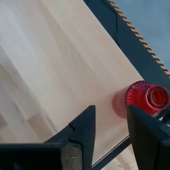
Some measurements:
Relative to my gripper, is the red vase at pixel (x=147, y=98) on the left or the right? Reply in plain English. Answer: The red vase at pixel (x=147, y=98) is positioned to the gripper's right.
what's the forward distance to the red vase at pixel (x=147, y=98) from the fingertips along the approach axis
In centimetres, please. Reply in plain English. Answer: Measured along the approach axis, the fingertips are short of the red vase at pixel (x=147, y=98) by 7.0 cm.
